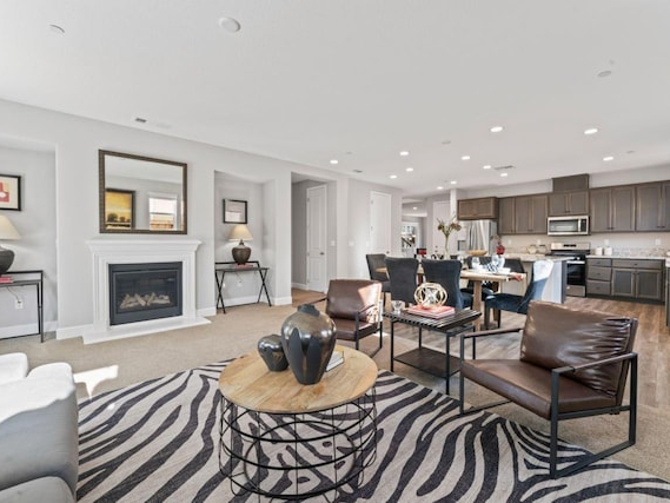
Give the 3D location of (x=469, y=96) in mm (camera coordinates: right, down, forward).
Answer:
(1376, -1584, 3288)

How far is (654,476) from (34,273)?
19.6ft

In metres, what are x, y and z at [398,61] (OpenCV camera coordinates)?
(0.54, -1.58, 2.71)

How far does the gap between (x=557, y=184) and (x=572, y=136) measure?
3.32 m

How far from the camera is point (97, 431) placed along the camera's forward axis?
6.89 feet

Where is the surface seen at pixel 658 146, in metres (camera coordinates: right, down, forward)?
(4.97, -1.60, 4.82)

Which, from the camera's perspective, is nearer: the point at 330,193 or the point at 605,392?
the point at 605,392

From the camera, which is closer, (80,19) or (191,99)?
(80,19)

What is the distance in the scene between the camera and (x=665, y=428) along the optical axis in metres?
2.00

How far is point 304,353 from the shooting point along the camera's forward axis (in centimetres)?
159

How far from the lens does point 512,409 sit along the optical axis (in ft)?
7.43

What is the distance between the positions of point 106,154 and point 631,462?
572 centimetres

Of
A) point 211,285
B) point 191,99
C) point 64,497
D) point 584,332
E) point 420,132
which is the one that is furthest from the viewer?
point 211,285

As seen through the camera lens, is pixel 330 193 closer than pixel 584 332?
No

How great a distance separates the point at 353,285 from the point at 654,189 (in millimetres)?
6551

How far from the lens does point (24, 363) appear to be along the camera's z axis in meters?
2.13

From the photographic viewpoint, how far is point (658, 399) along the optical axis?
237cm

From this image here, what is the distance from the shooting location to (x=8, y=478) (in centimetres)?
116

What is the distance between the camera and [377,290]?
3391 millimetres

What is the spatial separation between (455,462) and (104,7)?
347cm

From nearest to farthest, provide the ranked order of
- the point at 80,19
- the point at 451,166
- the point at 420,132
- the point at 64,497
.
the point at 64,497 → the point at 80,19 → the point at 420,132 → the point at 451,166

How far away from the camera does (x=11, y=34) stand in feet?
8.12

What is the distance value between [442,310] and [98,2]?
128 inches
